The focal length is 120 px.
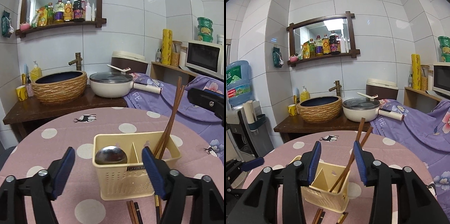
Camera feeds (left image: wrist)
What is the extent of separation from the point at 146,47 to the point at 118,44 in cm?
31.1

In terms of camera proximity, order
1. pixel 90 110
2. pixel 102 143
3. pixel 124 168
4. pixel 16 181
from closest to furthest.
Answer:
pixel 16 181 < pixel 124 168 < pixel 102 143 < pixel 90 110

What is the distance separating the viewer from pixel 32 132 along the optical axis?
443 millimetres

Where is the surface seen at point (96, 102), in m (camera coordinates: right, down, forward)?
(-0.092, -0.057, 0.710)

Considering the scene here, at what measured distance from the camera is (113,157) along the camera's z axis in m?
0.163

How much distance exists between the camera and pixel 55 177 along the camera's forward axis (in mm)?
70

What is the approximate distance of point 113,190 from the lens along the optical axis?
20.6cm

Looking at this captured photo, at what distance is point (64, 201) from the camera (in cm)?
21.9

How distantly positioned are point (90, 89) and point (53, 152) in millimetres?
636

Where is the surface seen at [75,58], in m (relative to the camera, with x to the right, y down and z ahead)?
(-0.280, -0.426, 0.873)

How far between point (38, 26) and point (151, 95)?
3.235ft

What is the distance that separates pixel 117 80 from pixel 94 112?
233 mm

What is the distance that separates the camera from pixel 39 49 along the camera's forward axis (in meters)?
0.794

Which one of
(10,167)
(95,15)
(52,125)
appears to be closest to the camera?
(10,167)

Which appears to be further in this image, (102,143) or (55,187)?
(102,143)

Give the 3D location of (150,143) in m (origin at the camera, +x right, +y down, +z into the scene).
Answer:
(0.077, 0.062, 0.231)

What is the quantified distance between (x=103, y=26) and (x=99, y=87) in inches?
24.86

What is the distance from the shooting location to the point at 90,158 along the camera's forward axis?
0.350 meters

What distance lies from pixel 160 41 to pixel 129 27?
388 mm

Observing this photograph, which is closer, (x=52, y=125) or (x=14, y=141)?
(x=52, y=125)

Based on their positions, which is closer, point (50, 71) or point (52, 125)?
point (52, 125)

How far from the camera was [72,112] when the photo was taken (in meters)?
0.651

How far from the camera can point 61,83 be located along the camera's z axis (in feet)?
1.973
